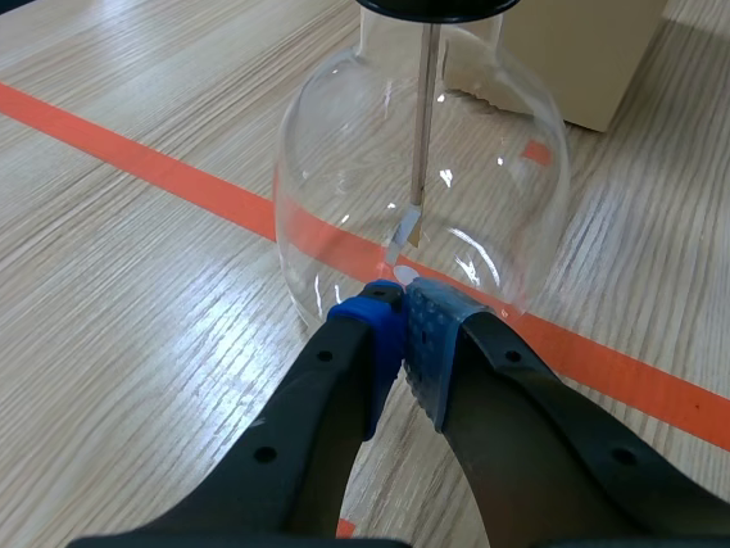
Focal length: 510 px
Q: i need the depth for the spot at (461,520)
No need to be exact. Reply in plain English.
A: Seen from the camera, the spot at (461,520) lies at a depth of 148 millimetres.
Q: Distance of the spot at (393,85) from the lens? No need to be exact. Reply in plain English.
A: The range from the camera to the spot at (393,85) is 120 millimetres.
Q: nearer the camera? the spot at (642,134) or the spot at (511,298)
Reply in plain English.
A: Of the spot at (642,134) and the spot at (511,298), the one in front from the camera's view is the spot at (511,298).
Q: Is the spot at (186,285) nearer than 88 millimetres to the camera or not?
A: no
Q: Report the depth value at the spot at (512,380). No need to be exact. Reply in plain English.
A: The distance from the camera to the spot at (512,380) is 96 millimetres.
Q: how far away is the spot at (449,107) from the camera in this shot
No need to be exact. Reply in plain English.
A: As far as I can tell, the spot at (449,107) is 122 millimetres from the camera.
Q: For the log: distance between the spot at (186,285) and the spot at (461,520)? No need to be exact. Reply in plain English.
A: A straight line from the spot at (186,285) to the spot at (461,520) would be 135 millimetres long.
